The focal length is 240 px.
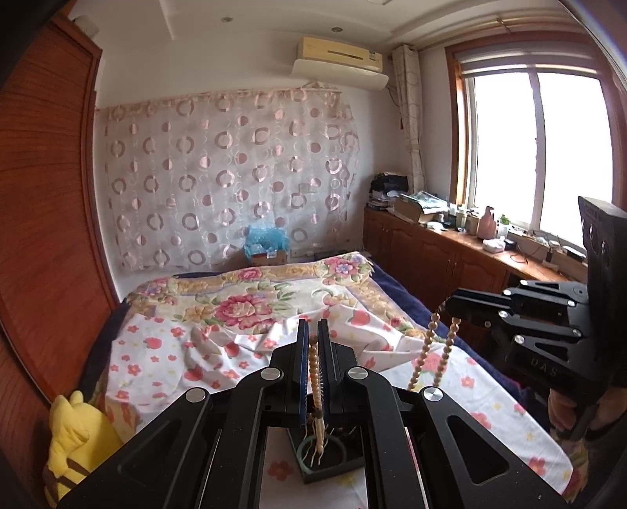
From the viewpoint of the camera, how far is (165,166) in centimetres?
152.9

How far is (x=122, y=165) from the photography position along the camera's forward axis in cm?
136.7

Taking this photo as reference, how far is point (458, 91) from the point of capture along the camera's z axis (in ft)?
4.30

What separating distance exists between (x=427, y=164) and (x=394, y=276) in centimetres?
107.9

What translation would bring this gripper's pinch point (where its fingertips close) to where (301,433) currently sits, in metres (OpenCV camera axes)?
(-0.018, 0.219, 0.172)

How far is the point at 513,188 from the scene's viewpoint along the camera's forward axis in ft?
4.16

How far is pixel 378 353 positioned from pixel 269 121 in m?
1.85

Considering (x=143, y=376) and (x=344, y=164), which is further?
(x=344, y=164)

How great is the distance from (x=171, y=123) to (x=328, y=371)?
2.10 m

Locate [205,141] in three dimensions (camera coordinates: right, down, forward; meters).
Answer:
(-0.848, -0.982, 1.580)

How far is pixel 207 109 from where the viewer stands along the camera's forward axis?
1.48 meters

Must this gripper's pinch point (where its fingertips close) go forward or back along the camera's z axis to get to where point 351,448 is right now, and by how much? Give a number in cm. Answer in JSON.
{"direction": "forward", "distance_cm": 13.8}

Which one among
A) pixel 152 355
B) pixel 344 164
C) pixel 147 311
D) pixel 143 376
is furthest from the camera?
pixel 344 164

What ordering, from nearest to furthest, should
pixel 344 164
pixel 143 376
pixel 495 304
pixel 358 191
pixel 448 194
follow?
pixel 495 304 < pixel 143 376 < pixel 448 194 < pixel 344 164 < pixel 358 191

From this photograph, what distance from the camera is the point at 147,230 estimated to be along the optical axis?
165.5 centimetres

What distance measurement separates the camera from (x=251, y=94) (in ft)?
5.06

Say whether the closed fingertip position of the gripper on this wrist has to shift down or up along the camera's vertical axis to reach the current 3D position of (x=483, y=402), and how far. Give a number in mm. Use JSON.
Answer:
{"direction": "down", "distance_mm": 222}

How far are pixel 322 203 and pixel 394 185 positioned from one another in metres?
0.68

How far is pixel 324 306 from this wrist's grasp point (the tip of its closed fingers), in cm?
100.3

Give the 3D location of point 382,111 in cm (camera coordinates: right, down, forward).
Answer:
(68.2, -152.2, 194.0)

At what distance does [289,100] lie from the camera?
1661 millimetres

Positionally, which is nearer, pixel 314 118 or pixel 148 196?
pixel 148 196

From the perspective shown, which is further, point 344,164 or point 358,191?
point 358,191

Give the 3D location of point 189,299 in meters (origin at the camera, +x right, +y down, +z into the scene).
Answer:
(-0.640, 0.172, 1.125)

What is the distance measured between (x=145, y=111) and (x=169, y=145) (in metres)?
0.41

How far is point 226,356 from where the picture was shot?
77.6 cm

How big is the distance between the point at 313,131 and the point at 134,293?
180.5 cm
